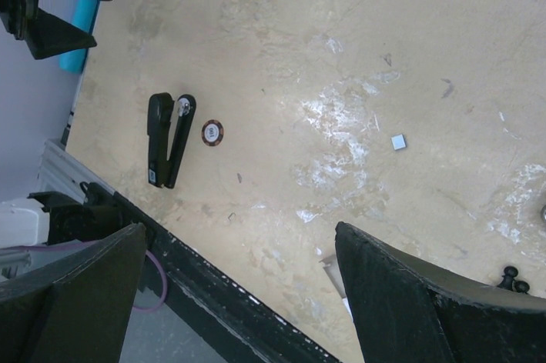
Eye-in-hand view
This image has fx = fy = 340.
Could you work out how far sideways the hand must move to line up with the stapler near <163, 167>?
Left 11.8 cm
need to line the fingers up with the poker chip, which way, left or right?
Left
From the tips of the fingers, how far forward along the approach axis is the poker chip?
32.7 cm
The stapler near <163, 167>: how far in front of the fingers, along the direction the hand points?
30.1 cm
